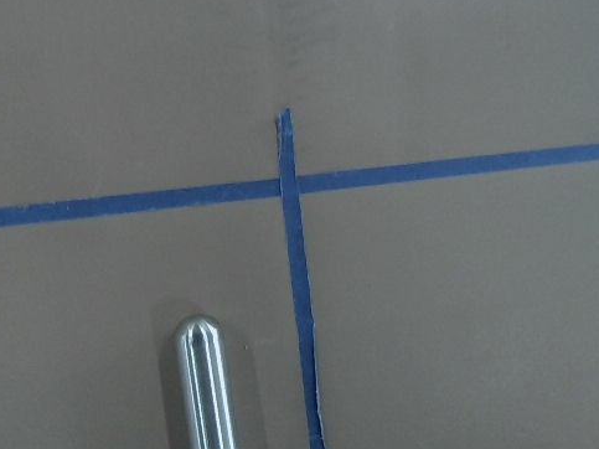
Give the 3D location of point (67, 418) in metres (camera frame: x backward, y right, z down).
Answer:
(-0.287, -0.115, 0.096)

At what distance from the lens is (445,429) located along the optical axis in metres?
0.33

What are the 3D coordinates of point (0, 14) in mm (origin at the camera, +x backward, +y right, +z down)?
(-272, -145, -102)

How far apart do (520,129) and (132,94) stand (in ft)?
0.70

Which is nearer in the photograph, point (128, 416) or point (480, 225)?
point (128, 416)

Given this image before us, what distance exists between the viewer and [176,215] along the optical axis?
293mm

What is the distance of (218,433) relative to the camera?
11.46 inches

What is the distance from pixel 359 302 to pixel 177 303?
0.10 meters

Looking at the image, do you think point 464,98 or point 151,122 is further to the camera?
point 464,98

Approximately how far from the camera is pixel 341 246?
30.9 centimetres

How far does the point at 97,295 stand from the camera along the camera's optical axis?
0.29 meters

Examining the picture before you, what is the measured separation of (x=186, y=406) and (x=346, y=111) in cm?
17.3

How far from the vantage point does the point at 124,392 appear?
0.29 metres

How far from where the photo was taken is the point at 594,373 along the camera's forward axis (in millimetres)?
341

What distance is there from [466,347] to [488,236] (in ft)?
0.21

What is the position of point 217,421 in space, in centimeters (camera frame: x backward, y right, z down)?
(-29.1, -4.1, 9.8)

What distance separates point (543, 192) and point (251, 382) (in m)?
0.19

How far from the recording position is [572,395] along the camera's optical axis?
33.9cm

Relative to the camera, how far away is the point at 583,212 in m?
0.34

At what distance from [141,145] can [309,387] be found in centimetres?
15.3
